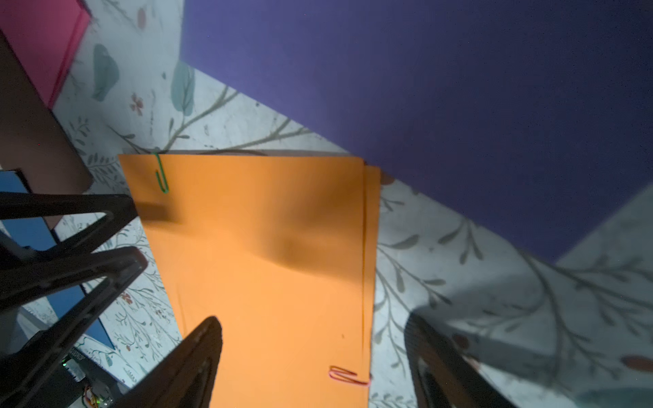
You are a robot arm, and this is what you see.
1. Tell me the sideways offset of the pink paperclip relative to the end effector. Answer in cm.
1.6cm right
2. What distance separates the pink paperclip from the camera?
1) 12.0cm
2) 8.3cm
1
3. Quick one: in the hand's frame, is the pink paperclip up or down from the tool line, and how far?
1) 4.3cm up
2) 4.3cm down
2
